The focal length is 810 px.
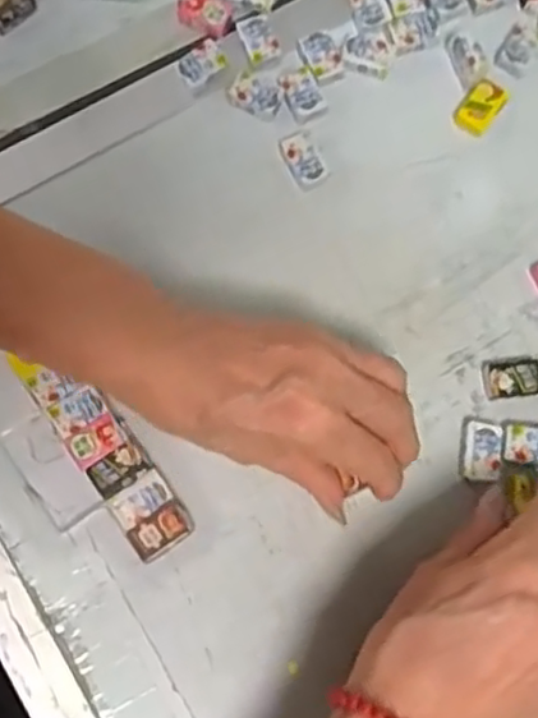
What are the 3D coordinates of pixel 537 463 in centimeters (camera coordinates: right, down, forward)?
(12.3, 4.9, 38.2)

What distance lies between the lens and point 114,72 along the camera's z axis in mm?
423

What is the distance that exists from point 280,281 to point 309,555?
0.130 metres

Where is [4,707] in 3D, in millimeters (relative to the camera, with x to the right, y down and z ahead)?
(-158, 207, 463)

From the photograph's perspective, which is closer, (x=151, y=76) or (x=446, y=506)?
(x=446, y=506)

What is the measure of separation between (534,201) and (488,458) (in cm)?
13.8

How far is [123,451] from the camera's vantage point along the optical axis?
1.197ft

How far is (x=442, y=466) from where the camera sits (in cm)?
38.4

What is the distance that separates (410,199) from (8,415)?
8.83 inches

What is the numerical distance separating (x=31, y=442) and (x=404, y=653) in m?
0.189

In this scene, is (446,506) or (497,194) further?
(497,194)

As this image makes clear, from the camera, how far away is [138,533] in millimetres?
353

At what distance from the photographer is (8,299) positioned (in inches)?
11.31

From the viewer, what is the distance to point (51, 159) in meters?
0.407

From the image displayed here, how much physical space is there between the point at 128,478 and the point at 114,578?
4.5cm

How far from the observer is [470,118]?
429 millimetres

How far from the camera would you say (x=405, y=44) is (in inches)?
17.15

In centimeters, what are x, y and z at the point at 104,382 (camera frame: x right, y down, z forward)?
(-6.2, 0.9, 30.3)

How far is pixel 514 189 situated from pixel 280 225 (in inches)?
4.85

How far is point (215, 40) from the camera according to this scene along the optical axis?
426 mm
